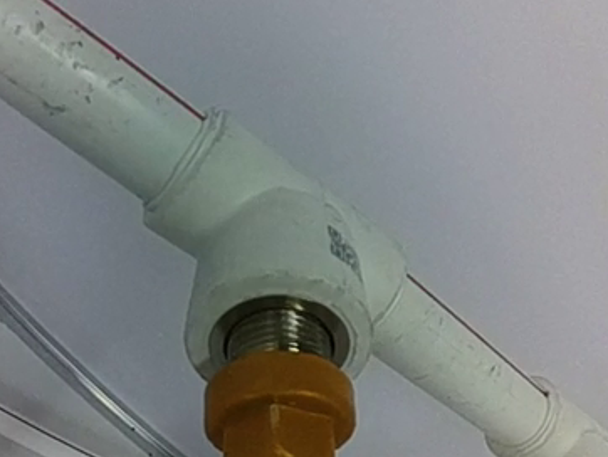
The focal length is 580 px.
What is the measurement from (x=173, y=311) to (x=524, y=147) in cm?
35.2

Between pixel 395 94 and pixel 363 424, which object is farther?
pixel 363 424

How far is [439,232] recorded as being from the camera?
0.480 m

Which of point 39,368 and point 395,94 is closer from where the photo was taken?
point 395,94

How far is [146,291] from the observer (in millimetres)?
541

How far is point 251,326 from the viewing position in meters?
0.108

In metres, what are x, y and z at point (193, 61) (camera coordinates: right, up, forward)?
(-0.092, 0.140, 0.466)

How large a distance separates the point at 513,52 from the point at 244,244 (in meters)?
0.380

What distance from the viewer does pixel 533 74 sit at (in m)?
0.426

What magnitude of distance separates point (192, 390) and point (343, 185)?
0.264 meters

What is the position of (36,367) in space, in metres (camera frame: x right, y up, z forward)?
(-0.266, -0.139, 0.524)

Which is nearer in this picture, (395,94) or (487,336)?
(395,94)

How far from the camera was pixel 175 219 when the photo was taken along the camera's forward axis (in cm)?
12.6

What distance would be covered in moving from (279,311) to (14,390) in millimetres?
479

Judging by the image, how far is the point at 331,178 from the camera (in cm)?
48.1

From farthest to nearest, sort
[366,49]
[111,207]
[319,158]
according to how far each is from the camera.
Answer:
[111,207] > [319,158] > [366,49]

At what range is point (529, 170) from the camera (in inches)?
17.75

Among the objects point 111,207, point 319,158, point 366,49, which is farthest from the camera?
point 111,207

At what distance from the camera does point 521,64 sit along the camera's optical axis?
425 mm

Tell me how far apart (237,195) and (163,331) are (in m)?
0.456

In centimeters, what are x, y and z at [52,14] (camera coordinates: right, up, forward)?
(-5.2, 4.5, 10.8)

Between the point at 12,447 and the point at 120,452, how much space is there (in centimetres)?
12.4

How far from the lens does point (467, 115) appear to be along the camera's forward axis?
1.460ft
